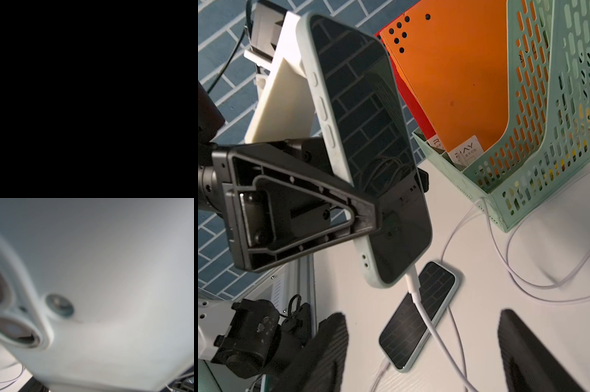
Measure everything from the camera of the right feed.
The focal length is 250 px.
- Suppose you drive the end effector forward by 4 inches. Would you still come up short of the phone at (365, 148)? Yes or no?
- no
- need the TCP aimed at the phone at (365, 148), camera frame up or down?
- up
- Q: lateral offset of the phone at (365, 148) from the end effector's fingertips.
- left: 1.1 inches
